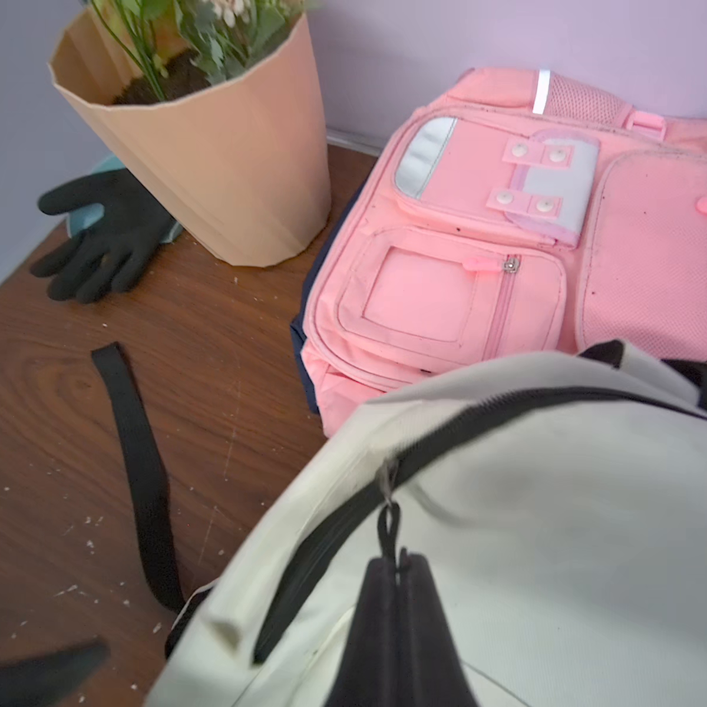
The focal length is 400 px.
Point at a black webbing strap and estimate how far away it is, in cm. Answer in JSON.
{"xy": [147, 475], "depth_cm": 35.0}
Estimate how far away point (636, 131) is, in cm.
34.3
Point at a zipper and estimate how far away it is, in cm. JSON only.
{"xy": [512, 261], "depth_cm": 31.3}
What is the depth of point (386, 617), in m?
0.072
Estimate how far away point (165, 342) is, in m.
0.415
